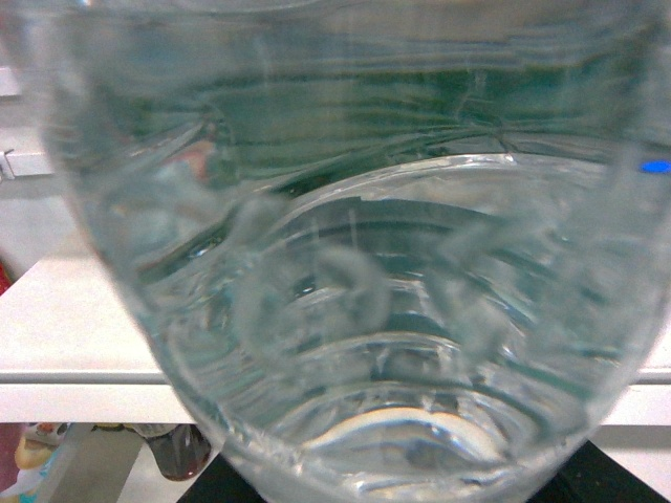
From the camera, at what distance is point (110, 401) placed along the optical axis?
0.917 feet

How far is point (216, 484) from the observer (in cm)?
6.1

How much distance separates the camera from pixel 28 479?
0.442 meters

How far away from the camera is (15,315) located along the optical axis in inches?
13.07

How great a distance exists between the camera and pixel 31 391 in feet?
0.923

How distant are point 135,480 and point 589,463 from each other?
60.2 cm

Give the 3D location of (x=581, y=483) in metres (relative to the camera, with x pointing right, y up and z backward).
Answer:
(0.034, -0.032, -0.061)

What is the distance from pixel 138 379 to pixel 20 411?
9.1 cm

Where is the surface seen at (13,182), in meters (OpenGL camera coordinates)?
(-0.466, 0.112, -0.576)

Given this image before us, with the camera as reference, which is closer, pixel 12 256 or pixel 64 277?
pixel 64 277

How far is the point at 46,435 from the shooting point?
477mm

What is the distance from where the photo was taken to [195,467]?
20.12 inches

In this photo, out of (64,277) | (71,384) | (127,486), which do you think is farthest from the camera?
(127,486)

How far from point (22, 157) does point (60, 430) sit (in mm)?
343

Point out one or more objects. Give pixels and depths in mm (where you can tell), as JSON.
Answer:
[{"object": "white shelf", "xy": [72, 347], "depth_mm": 299}, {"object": "water bottle", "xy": [347, 262]}]

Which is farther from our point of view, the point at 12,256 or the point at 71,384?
the point at 12,256

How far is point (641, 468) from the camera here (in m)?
0.504

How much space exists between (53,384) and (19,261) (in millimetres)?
509
